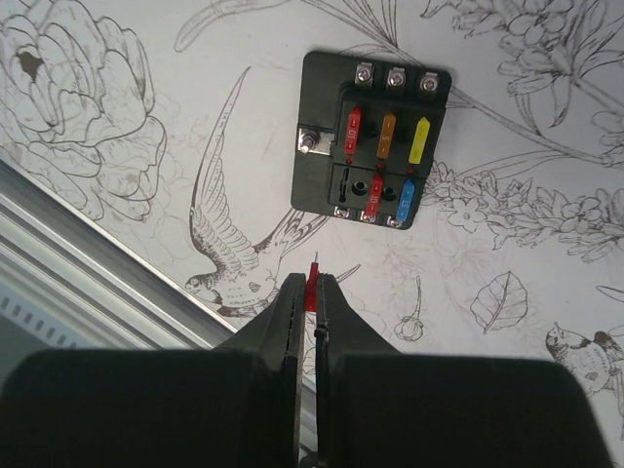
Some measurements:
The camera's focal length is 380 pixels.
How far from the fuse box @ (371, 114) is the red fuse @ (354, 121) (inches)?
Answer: 0.5 inches
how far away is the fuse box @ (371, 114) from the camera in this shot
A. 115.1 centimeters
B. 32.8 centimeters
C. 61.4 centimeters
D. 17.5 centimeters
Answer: D
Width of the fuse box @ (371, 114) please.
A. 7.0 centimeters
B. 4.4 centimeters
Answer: A
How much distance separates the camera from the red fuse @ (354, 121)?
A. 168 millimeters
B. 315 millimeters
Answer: A
